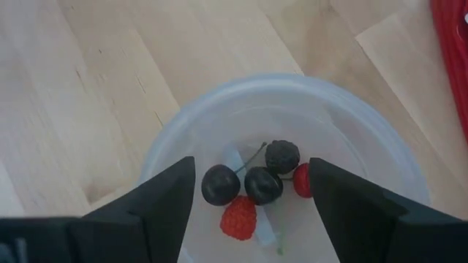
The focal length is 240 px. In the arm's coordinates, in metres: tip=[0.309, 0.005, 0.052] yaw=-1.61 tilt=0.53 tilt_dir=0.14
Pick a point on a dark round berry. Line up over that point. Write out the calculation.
Dark round berry: at (281, 154)
Spot straight below the gripper: (257, 170)
Error right in the image ~ 0.016 m
Error up in the image ~ 0.010 m
Image right, in the arm's axes = (cos(yaw), sin(yaw)) = (cos(-1.61), sin(-1.61)) = (-0.039, -0.999)
Image up, in the arm's axes = (-sin(yaw), cos(yaw)) = (0.999, -0.039)
Move = error right * image right + error up * image up = 0.016 * (-0.039, -0.999) + 0.010 * (0.999, -0.039) = (0.009, -0.016) m
Goal = tip + move = (0.309, 0.005) + (0.009, -0.016) = (0.318, -0.011) m
Distance to move = sqrt(0.009**2 + (-0.016)**2) = 0.018 m
Lined up to begin with (within 0.02 m)? 0.018 < 0.02, so yes
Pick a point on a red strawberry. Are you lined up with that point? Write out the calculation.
Red strawberry: at (238, 223)
Spot straight below the gripper: (257, 170)
Error right in the image ~ -0.013 m
Error up in the image ~ -0.033 m
Image right, in the arm's axes = (cos(yaw), sin(yaw)) = (cos(-1.61), sin(-1.61)) = (-0.039, -0.999)
Image up, in the arm's axes = (-sin(yaw), cos(yaw)) = (0.999, -0.039)
Move = error right * image right + error up * image up = -0.013 * (-0.039, -0.999) + (-0.033) * (0.999, -0.039) = (-0.032, 0.014) m
Goal = tip + move = (0.309, 0.005) + (-0.032, 0.014) = (0.277, 0.019) m
Distance to move = sqrt((-0.032)**2 + 0.014**2) = 0.035 m
Lined up (within 0.02 m)? 0.035 >= 0.02, so no
